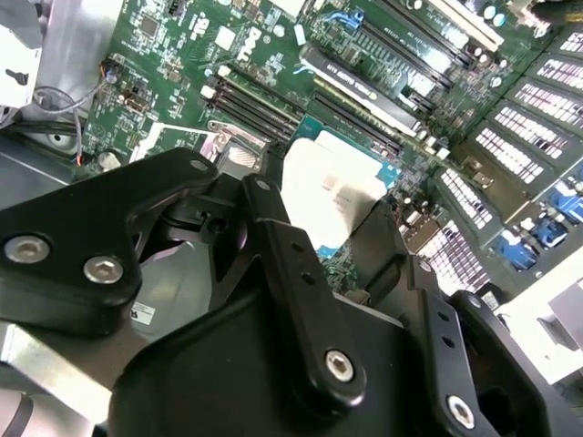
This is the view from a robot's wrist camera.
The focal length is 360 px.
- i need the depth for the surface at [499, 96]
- ~0.291 meters
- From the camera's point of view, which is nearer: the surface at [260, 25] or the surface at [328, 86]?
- The surface at [328, 86]
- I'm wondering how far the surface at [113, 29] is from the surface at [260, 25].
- ~0.122 meters
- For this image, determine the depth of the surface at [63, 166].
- ~0.350 meters
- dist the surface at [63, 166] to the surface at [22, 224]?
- ~0.337 meters
